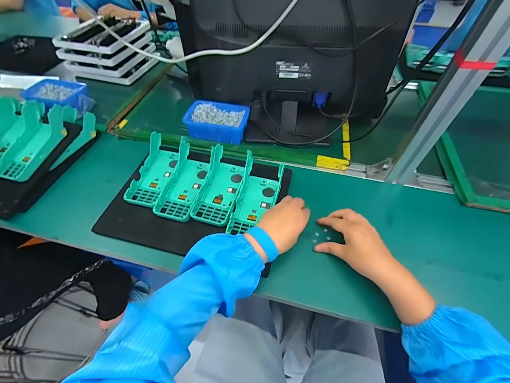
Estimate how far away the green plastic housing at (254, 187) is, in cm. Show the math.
Edge pixels: (251, 151), (228, 233)
Real span ≈ 16.8 cm
Span in the image = √((251 - 228)² + (233 - 151)²) = 85 px
Focal length ≈ 240 px
Depth = focal length · real span / span in the image = 240 · 16.8 / 85 = 47.4 cm
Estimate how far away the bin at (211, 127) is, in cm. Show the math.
Edge pixels: (183, 117), (246, 126)
Real span ≈ 16.2 cm
Span in the image = √((246 - 183)² + (126 - 117)²) = 64 px
Depth = focal length · real span / span in the image = 240 · 16.2 / 64 = 60.8 cm
